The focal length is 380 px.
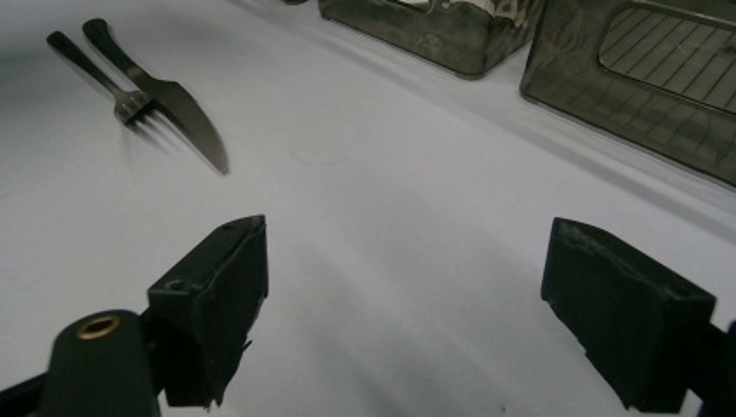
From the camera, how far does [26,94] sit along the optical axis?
0.812ft

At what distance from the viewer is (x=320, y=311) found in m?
0.139

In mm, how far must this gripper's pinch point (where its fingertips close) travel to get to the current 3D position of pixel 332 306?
46

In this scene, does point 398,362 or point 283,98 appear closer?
point 398,362

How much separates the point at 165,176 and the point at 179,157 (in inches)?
0.55

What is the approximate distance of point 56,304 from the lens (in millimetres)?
147

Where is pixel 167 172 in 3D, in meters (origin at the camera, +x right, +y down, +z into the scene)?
(-0.102, -0.018, 0.192)

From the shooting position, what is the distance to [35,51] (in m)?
0.286

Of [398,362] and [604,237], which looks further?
[398,362]

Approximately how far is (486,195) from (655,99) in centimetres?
8.7

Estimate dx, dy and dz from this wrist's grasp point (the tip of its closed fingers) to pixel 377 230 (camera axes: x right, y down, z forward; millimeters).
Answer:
(-5, 3, 49)

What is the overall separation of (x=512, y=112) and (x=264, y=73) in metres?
0.157

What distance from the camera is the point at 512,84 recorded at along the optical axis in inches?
8.85

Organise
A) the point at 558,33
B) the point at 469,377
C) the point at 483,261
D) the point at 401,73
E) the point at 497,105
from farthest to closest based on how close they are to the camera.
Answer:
the point at 401,73 → the point at 497,105 → the point at 558,33 → the point at 483,261 → the point at 469,377

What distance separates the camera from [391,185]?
0.178 meters

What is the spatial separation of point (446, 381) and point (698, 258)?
0.111 m

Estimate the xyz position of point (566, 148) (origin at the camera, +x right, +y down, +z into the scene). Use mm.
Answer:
(99, -30, 188)

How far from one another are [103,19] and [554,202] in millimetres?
362

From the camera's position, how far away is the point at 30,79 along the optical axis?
10.25 inches

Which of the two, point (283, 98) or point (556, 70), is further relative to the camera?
point (283, 98)

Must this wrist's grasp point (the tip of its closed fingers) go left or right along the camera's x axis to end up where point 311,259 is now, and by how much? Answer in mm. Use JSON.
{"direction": "left", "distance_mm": 32}

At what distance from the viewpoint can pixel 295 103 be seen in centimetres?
22.4

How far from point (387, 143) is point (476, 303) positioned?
0.312ft

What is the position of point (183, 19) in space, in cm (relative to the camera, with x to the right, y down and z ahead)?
(-15.2, -15.5, 30.9)

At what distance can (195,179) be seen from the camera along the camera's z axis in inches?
7.37

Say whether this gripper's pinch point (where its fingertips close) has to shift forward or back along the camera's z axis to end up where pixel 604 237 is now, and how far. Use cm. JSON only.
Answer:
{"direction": "back", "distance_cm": 3.0}

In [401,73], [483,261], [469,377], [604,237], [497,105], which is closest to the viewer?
[604,237]
